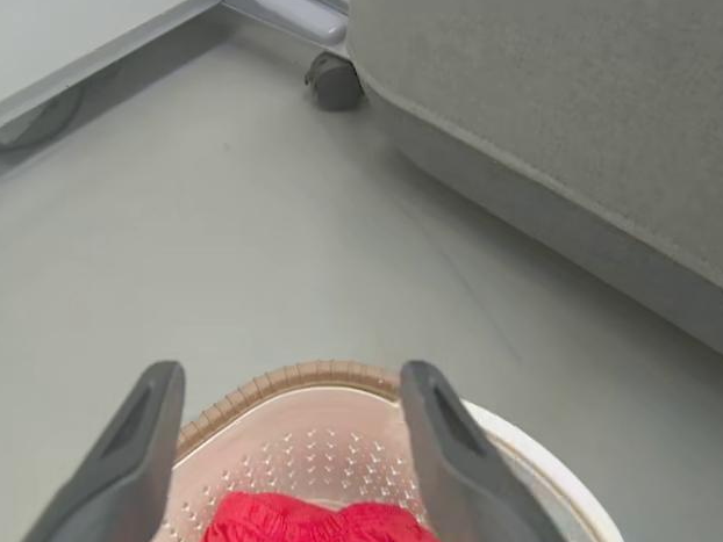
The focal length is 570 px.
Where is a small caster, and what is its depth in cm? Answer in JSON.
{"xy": [334, 81], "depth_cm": 58.3}
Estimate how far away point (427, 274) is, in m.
0.492
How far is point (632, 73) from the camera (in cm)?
29.6
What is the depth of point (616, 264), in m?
0.397
